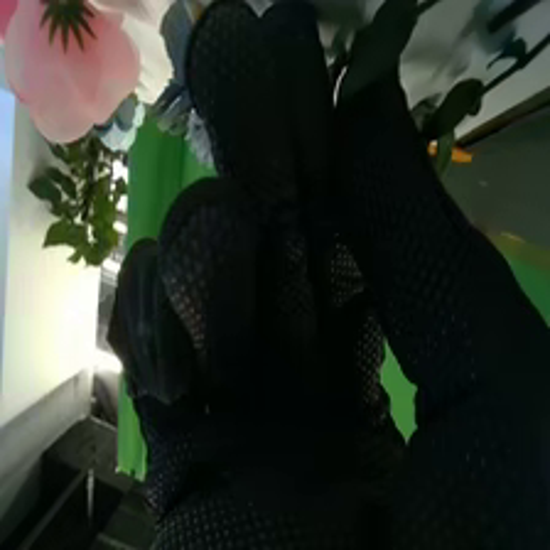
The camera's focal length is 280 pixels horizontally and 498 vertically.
* **distance camera to point x=42, y=202:** 2.50 m.
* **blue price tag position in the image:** Not in view.
